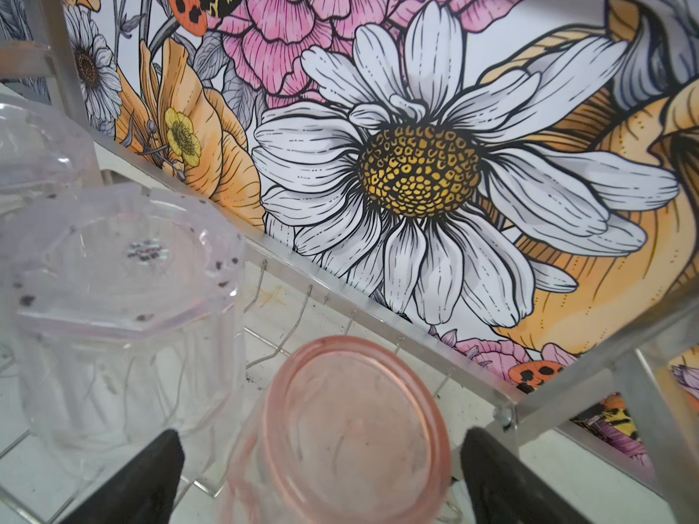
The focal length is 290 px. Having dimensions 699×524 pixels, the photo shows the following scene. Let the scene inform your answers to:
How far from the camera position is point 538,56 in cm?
21.2

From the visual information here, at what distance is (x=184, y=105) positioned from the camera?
1.104 feet

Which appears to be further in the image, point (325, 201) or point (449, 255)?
point (325, 201)

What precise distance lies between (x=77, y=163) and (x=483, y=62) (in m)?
0.250

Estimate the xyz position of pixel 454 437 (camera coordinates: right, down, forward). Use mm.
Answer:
(84, 133, 239)

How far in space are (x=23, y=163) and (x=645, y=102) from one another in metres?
0.326

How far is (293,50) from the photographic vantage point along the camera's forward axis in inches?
10.46

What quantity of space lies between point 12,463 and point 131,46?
1.288 feet

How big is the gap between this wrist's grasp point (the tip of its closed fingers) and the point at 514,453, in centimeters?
14.1

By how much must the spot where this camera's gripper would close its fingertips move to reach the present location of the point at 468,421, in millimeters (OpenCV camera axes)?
(110, 74, 165)

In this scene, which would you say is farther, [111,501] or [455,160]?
[455,160]

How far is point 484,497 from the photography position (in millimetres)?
82

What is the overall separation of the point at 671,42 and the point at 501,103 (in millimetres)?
81

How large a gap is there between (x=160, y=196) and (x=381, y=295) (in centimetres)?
27.3

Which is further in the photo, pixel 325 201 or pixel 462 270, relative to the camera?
pixel 325 201

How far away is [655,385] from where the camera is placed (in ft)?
0.406

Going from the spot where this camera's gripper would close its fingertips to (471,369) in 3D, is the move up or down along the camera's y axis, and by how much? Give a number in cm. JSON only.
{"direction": "down", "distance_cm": 5.1}

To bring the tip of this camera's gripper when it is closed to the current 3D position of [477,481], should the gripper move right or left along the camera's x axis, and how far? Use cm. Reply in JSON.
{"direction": "right", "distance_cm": 4.6}

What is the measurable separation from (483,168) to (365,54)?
0.422 ft

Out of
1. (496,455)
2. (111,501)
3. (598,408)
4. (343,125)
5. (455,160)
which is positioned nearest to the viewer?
(111,501)

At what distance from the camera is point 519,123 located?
23.1 centimetres

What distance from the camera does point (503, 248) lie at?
273mm

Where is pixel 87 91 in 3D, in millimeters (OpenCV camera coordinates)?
(-367, -223, 388)

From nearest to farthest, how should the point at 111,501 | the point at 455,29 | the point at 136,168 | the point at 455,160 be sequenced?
the point at 111,501, the point at 455,29, the point at 455,160, the point at 136,168

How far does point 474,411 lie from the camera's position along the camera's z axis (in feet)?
0.872

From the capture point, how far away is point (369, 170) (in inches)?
11.27

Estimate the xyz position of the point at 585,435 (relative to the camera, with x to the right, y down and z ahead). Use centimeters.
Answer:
(23.5, 16.4, 30.9)
